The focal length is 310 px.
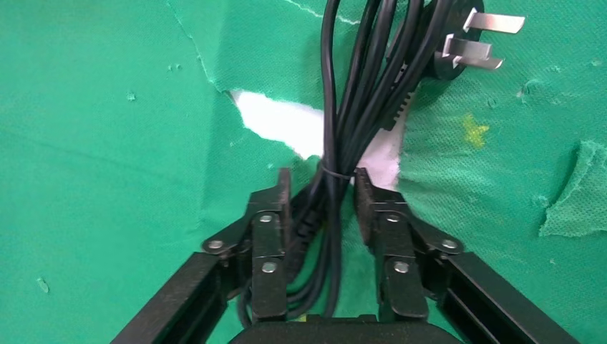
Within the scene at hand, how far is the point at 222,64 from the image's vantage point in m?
0.18

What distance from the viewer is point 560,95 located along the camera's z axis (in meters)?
0.14

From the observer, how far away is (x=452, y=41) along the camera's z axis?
12.9cm

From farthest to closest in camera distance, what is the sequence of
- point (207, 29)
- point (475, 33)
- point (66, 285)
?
point (66, 285), point (207, 29), point (475, 33)

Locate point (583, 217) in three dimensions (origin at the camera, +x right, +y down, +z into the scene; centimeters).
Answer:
(13.4, 2.0, 14.8)

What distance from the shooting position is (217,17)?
178mm

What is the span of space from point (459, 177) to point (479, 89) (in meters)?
0.04

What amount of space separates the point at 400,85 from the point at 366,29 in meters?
0.03

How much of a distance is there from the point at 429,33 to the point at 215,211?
15.5cm

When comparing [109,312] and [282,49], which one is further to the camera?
[109,312]

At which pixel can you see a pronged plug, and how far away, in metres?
(469, 43), 0.128 metres

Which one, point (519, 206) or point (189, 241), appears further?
point (189, 241)

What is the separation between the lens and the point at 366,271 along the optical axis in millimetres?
181

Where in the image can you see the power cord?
[365, 86]

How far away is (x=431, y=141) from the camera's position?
16.1cm

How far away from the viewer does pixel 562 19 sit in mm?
141

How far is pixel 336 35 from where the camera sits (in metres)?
0.16

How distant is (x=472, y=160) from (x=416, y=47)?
66 mm

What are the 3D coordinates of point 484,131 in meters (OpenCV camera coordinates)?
(0.090, -0.022, 0.154)
